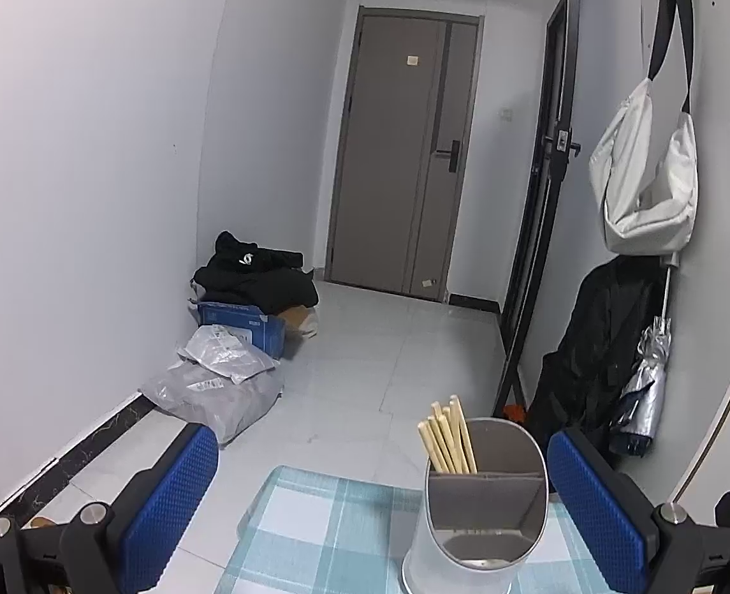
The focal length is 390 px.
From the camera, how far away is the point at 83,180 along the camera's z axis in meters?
0.76

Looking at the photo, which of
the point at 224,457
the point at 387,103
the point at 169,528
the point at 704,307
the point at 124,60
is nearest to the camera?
the point at 169,528

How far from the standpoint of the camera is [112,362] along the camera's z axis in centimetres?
97.6

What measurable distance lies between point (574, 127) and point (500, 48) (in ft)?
5.01

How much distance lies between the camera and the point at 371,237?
2717mm

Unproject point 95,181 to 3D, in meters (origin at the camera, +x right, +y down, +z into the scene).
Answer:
(-0.691, -0.305, 0.804)

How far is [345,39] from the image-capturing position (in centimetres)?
228.9

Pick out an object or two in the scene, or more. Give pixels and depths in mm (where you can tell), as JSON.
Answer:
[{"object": "teal-and-white checked tablecloth", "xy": [317, 587], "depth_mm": 305}, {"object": "blue cardboard box", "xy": [243, 326], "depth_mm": 1384}, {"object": "grey oval utensil holder", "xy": [473, 530]}]

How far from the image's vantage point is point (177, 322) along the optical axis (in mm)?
1296

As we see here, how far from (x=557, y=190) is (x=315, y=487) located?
0.96m

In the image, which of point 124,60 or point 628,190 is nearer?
point 628,190

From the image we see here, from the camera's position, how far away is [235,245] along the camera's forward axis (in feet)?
5.12

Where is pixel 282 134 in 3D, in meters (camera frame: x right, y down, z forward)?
(-0.427, -0.842, 1.883)

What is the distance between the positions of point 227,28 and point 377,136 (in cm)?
148.0

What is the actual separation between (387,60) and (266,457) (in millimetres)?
2462

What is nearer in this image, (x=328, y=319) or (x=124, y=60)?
(x=124, y=60)

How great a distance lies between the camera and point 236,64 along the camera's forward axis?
4.229 ft

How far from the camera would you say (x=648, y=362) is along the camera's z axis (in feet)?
1.64
